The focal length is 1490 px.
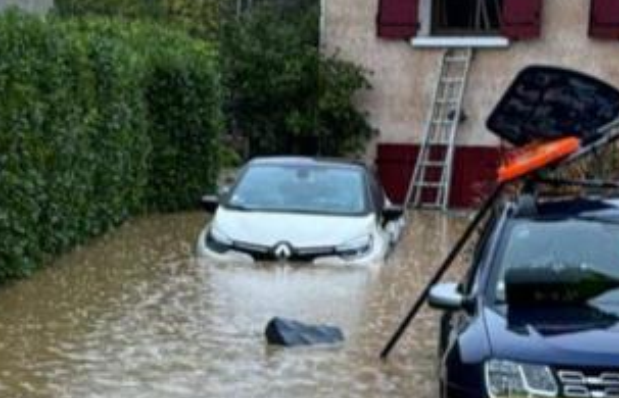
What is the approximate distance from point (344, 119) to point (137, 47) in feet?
16.1

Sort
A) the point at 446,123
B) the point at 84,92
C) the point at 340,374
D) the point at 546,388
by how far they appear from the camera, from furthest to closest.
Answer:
the point at 446,123 > the point at 84,92 > the point at 340,374 > the point at 546,388

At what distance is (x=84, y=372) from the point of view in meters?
10.6

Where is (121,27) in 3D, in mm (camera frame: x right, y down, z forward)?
(-2826, -2583, 22402)

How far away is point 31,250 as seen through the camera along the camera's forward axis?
15.2m

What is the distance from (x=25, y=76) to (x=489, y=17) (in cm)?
1227

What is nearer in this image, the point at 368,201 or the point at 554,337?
the point at 554,337

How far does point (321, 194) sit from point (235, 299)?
138 inches

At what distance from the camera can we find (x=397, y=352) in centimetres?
1190

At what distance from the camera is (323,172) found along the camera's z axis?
17.8 meters

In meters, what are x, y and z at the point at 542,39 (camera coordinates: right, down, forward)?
(3.73, -2.56, 24.55)

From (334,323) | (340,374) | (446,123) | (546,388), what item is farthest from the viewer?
(446,123)

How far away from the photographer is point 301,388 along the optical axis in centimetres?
1030

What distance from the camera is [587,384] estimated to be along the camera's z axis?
8.12 metres

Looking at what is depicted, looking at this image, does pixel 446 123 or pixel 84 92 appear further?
pixel 446 123

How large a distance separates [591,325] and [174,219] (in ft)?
44.9

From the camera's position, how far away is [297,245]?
16321 millimetres

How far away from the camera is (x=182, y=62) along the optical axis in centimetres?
2270

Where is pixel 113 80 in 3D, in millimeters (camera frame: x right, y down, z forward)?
(-2463, -1492, 18690)

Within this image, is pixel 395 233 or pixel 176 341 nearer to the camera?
pixel 176 341

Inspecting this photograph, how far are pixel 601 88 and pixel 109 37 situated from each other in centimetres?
1073

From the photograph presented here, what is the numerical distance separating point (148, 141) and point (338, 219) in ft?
18.1

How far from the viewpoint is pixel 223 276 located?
15.7 m
